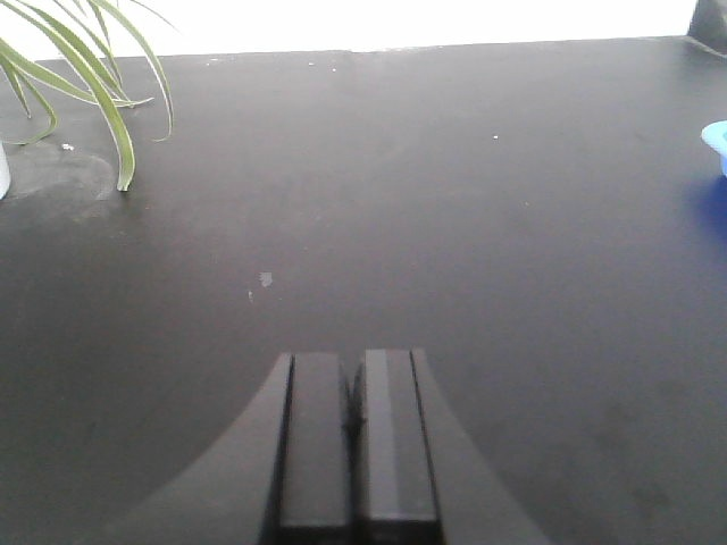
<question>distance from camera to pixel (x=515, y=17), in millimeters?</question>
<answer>757</answer>
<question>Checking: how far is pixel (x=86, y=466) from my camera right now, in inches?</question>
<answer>9.9</answer>
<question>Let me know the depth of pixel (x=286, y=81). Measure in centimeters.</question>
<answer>65.7</answer>
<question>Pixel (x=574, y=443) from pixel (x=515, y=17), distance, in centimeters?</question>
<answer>65.2</answer>
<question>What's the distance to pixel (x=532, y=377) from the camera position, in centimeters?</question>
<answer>28.7</answer>
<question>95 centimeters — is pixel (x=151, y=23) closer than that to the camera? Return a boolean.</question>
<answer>True</answer>
